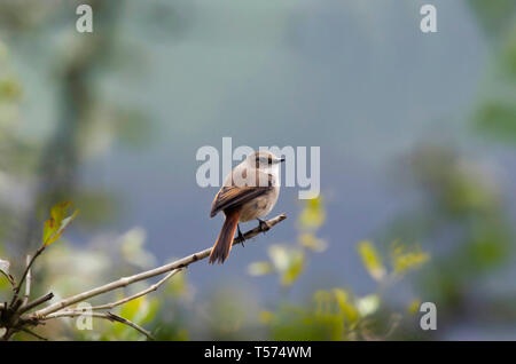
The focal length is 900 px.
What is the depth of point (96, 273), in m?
1.259
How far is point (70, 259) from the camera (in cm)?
125.0
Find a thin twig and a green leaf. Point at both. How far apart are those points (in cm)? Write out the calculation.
Thin twig: at (148, 274), depth ≈ 91.4 cm
Green leaf: at (57, 222), depth ≈ 91.8 cm
Offset in the image plane ≈ 10.7 cm
Depth offset = 91.8 - 91.4 = 0.4 cm
Straight-line distance = √(offset in the image plane² + depth offset²) = √(10.7² + 0.4²) = 10.7 cm
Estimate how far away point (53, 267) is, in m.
1.251
